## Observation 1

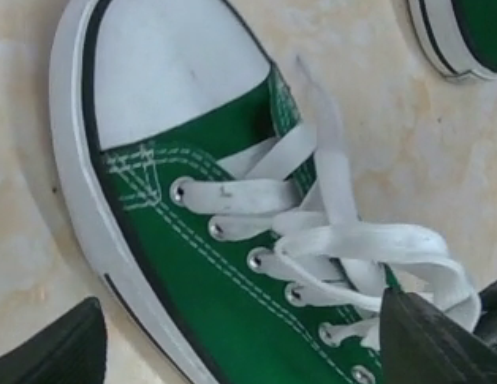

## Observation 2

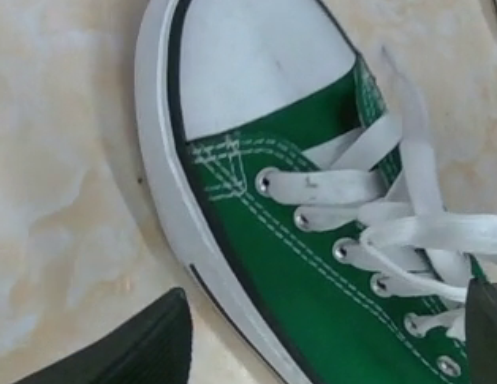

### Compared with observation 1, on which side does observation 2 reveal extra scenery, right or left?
left

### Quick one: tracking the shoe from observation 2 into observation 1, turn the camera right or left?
left

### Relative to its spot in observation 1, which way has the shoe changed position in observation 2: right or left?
right

